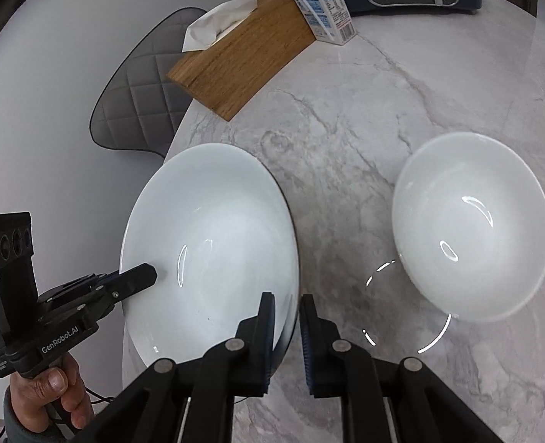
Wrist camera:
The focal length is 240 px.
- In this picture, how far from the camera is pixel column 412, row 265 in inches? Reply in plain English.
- 4.5 in.
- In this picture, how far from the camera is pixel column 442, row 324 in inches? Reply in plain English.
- 5.4 in.
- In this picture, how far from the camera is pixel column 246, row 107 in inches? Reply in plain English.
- 12.1 in.
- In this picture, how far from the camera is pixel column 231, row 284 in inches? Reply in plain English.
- 6.5 in.
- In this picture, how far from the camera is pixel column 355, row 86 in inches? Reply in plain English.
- 9.0 in.
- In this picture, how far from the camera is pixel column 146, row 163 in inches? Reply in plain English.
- 30.1 in.
